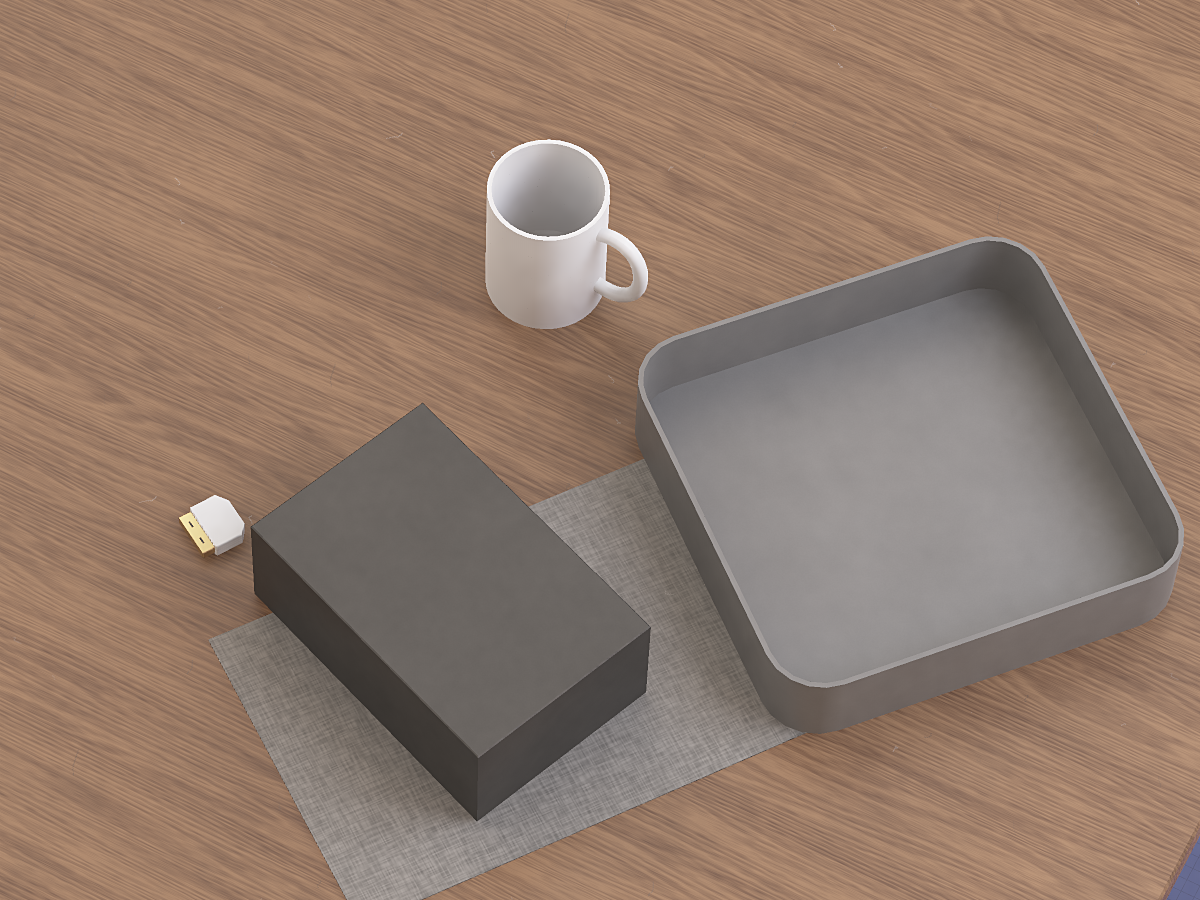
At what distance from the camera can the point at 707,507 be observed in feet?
11.000

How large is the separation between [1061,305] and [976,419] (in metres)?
0.094

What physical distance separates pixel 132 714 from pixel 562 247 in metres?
0.414

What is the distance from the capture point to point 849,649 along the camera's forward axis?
3299 millimetres

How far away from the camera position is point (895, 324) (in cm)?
343.3

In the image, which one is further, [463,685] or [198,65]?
[198,65]

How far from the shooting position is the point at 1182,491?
337.5 cm

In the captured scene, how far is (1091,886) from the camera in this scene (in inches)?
126.71

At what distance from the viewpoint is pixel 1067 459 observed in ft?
11.090

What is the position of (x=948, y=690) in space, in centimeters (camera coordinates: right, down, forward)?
(22.3, 15.4, 328.6)

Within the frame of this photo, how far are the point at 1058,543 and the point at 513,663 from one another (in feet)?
1.280

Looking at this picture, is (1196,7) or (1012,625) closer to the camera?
(1012,625)

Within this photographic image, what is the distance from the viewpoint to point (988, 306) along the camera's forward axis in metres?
3.443

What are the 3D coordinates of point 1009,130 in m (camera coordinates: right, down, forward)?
(0.281, -0.219, 3.526)

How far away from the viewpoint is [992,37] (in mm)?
3567

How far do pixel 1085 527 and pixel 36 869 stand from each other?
71.5 centimetres

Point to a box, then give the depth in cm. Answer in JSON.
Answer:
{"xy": [450, 610], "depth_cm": 321.2}

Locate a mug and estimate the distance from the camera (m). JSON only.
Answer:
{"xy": [552, 236], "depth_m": 3.463}
